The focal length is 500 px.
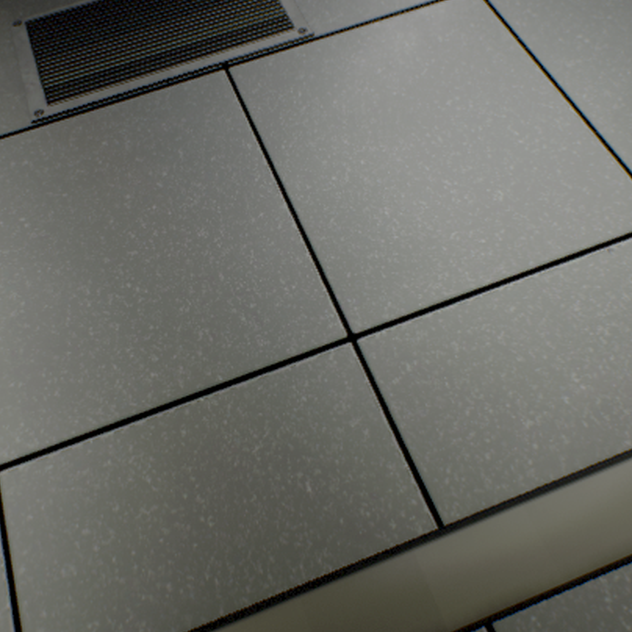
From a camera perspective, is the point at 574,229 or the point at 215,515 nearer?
the point at 215,515

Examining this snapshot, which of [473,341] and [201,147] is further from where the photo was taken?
[201,147]

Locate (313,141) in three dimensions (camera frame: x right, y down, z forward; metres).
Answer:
(-0.02, -0.53, 1.50)

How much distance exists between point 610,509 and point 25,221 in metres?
1.60

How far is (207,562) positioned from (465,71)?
1582 mm

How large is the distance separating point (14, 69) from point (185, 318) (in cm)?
111

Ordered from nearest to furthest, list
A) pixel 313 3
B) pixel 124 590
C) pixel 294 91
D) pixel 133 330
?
pixel 124 590, pixel 133 330, pixel 294 91, pixel 313 3

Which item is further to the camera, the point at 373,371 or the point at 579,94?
the point at 579,94

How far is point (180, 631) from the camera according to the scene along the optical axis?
1043mm

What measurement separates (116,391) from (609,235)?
135cm

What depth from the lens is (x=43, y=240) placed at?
4.35ft

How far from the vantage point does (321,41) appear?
5.40 ft

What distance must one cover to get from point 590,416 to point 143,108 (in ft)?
4.91

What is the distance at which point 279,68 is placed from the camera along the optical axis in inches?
62.8

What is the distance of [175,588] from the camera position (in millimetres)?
1067

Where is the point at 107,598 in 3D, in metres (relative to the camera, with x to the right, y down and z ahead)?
(-0.45, 0.60, 1.05)

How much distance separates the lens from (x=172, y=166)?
4.72ft

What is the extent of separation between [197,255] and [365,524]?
0.78 metres

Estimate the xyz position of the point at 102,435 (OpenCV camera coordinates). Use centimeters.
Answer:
(-52, 29, 116)

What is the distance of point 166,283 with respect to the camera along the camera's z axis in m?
1.31

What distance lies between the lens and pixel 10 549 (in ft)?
3.48

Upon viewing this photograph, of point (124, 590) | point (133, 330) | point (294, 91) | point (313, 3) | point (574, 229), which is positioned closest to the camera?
point (124, 590)

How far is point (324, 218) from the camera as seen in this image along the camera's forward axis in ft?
4.62
